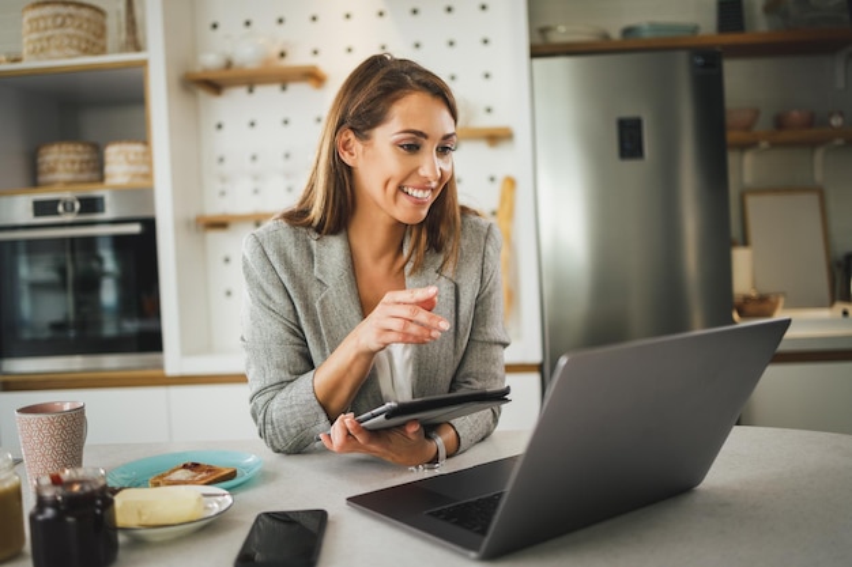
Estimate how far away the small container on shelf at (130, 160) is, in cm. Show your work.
Opposite edges: (103, 162), (151, 162)
Actual size ~ 18.7 cm
Size in the image = 151 - 103 = 48 px
Focal length ~ 770 px
Depth = focal length * actual size / size in the image = 770 * 18.7 / 48 = 300.0 cm
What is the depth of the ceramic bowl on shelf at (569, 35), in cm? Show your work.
Opposite edges: (538, 33), (609, 34)
Actual size ~ 28.5 cm
Size in the image = sqrt((609 - 538)**2 + (34 - 33)**2) = 71 px
Depth = focal length * actual size / size in the image = 770 * 28.5 / 71 = 309.1 cm
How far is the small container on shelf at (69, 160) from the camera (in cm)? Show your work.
Opposite edges: (36, 164), (100, 160)
Actual size ~ 26.1 cm
Size in the image = sqrt((100 - 36)**2 + (164 - 160)**2) = 64 px
Depth = focal length * actual size / size in the image = 770 * 26.1 / 64 = 314.0 cm
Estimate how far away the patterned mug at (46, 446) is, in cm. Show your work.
Opposite edges: (31, 404), (31, 490)
Actual size ~ 12.1 cm
Size in the image = 490 - 404 = 86 px
Depth = focal length * actual size / size in the image = 770 * 12.1 / 86 = 108.3 cm
